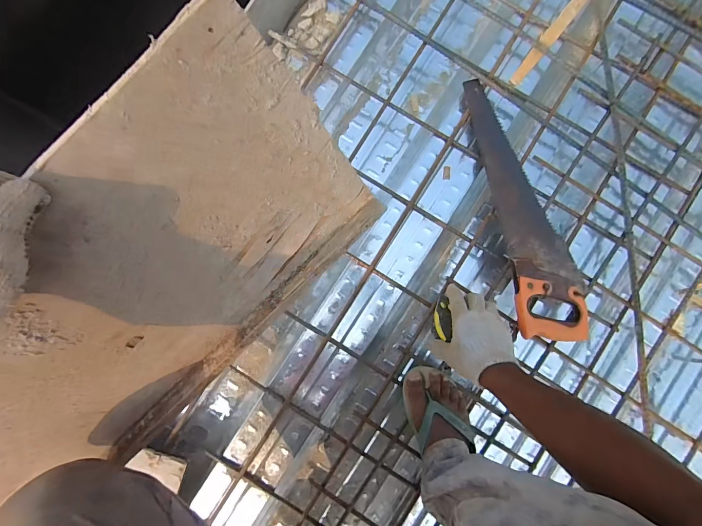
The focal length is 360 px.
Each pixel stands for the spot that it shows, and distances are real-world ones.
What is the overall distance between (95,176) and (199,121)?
90 millimetres

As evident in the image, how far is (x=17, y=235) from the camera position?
10.04 inches

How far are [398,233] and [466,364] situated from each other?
0.916 ft

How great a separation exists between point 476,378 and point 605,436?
0.594ft

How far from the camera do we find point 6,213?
25.2 cm

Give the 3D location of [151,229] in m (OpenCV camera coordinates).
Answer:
(-0.185, -0.031, 0.339)

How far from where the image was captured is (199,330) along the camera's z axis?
469 mm

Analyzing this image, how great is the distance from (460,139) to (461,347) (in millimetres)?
416

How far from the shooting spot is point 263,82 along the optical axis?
1.017 feet

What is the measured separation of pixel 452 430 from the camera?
1.929ft

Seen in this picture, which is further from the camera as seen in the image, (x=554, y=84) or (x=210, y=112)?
(x=554, y=84)

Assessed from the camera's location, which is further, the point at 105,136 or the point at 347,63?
the point at 347,63

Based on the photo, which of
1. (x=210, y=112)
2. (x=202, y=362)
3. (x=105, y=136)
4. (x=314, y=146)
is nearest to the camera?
(x=105, y=136)

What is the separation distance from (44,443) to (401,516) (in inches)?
22.29

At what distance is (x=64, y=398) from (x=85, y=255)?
0.694 ft

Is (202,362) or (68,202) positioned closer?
(68,202)

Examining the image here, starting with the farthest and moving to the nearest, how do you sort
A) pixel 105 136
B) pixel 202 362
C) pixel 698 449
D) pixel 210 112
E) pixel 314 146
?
1. pixel 698 449
2. pixel 202 362
3. pixel 314 146
4. pixel 210 112
5. pixel 105 136

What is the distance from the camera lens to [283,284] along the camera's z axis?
0.496 meters

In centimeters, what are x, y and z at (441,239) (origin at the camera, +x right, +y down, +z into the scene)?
(18.3, -4.9, 71.3)

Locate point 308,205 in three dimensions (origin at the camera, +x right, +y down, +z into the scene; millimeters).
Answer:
(-51, -70, 432)

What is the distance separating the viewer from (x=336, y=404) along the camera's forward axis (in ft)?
2.402

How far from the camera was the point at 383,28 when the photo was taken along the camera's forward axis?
75.1cm

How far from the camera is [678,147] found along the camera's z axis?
26.03 inches
